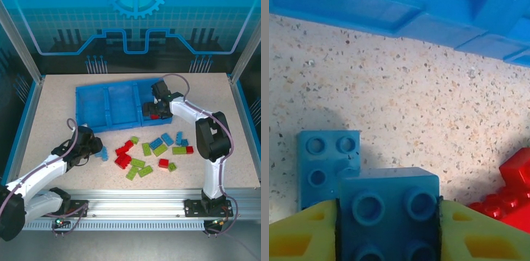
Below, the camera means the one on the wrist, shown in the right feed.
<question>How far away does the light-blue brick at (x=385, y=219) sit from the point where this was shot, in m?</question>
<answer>The camera is 0.084m from the light-blue brick at (x=385, y=219).</answer>
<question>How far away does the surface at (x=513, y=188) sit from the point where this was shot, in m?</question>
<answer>The camera is 0.212m from the surface at (x=513, y=188).</answer>
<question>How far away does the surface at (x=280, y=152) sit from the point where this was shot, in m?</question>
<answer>The camera is 0.154m from the surface at (x=280, y=152).</answer>
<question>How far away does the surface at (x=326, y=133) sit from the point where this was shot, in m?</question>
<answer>The camera is 0.147m from the surface at (x=326, y=133).</answer>
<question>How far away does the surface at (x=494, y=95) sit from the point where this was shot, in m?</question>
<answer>The camera is 0.224m from the surface at (x=494, y=95).</answer>
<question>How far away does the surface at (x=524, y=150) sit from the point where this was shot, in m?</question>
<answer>The camera is 0.227m from the surface at (x=524, y=150).</answer>
